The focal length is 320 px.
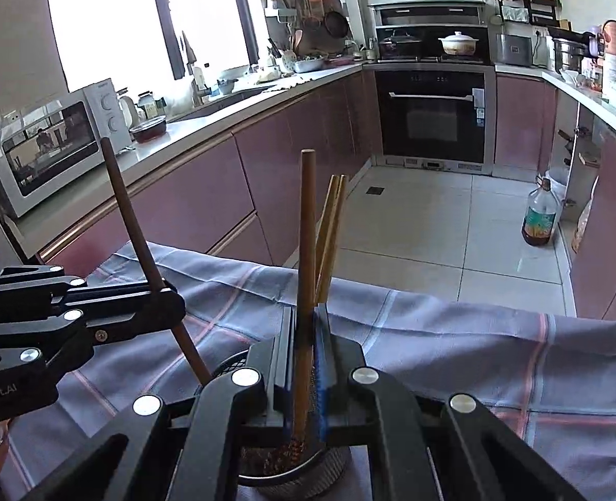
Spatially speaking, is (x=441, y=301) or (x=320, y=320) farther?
(x=441, y=301)

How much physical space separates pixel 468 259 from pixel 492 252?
0.460 ft

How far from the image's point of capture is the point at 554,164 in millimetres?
1364

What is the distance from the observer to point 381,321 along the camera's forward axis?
30.5 centimetres

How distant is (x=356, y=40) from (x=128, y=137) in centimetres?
211.1

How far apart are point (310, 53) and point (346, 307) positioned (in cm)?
227.9

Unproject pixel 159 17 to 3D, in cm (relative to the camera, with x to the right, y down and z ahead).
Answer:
(-78.8, -123.3, 120.6)

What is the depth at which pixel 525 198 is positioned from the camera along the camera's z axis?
1.65m

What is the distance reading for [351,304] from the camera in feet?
1.08

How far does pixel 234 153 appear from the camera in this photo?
1.01 metres

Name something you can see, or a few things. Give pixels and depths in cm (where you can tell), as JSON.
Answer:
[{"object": "dark chopstick", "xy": [132, 217]}, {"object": "light bamboo chopstick", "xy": [307, 243], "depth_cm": 10.7}, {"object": "holder", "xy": [325, 474], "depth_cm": 16.5}, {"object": "toaster oven", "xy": [47, 150], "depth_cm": 61.4}, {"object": "oil bottle", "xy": [541, 217], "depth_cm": 122.7}]

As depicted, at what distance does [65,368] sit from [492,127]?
2241mm

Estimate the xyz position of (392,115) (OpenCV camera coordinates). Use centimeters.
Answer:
(59.7, -93.6, 201.6)

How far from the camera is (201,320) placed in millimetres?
350

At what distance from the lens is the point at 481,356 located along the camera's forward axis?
23.2cm

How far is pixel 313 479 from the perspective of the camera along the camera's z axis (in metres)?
0.16

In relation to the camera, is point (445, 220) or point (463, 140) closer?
point (445, 220)

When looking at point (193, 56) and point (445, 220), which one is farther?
point (445, 220)
